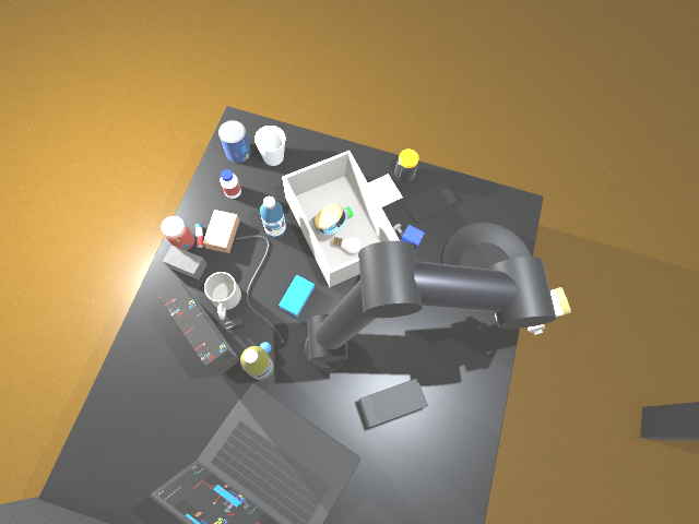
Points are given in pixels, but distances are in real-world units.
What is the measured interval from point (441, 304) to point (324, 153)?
85.7 cm

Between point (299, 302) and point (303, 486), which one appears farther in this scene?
point (299, 302)

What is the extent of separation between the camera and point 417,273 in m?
0.696

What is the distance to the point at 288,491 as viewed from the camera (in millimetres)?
1117

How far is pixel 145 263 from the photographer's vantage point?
201.8 centimetres

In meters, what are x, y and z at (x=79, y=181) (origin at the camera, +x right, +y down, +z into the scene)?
(-1.201, -0.357, 2.133)

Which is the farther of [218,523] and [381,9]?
[381,9]

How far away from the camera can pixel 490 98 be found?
2392 mm

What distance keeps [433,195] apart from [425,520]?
2.785 ft

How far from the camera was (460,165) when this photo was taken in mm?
2252

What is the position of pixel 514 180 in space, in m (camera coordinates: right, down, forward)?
(0.771, -0.379, 2.237)

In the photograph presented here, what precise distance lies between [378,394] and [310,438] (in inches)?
7.67

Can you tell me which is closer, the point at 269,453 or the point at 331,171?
the point at 269,453

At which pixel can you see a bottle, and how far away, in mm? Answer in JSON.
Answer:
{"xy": [229, 183], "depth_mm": 1314}

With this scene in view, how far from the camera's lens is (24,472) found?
5.674 feet

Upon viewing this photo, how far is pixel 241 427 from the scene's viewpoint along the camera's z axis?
1.160m

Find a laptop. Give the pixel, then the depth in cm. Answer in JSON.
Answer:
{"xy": [261, 469], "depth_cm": 113.0}

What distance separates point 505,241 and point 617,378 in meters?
1.015

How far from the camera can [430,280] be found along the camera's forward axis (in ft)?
2.288
